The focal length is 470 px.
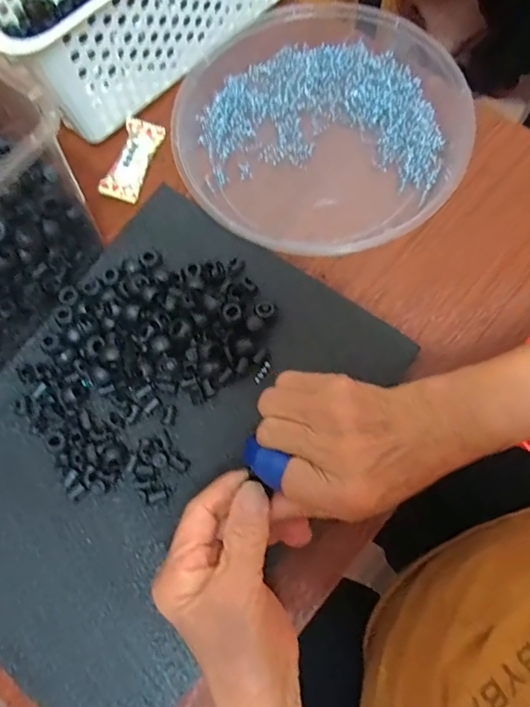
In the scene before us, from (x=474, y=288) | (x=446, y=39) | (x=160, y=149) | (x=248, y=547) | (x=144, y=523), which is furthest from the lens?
(x=446, y=39)

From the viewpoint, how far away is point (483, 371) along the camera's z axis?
10.66 inches

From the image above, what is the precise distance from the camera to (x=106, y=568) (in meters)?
0.314

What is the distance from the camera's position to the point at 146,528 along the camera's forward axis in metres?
0.323

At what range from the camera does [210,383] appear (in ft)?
1.120

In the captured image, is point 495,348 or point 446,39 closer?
point 495,348

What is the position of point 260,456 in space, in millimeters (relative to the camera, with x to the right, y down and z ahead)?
(-3, 56, 258)

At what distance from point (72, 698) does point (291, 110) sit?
465 mm

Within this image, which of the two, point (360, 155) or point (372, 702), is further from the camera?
point (360, 155)

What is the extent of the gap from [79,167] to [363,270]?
0.871ft

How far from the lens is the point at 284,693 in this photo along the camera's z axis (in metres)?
0.240

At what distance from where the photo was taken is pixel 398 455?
0.250 metres

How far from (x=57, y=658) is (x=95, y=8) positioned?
433 mm

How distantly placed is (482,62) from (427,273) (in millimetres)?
948

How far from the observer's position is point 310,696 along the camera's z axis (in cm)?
45.9

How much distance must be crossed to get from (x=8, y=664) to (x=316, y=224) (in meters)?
0.379

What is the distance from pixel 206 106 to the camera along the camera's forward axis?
0.415m

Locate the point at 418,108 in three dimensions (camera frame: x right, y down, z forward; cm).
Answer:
(13.1, -20.9, 40.3)

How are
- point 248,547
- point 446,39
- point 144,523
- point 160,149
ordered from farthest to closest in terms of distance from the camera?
point 446,39 > point 160,149 > point 144,523 > point 248,547

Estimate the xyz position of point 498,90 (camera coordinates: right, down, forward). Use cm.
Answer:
(52.0, -58.6, 105.3)

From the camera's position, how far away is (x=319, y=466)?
9.50 inches

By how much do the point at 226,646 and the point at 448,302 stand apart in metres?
0.280
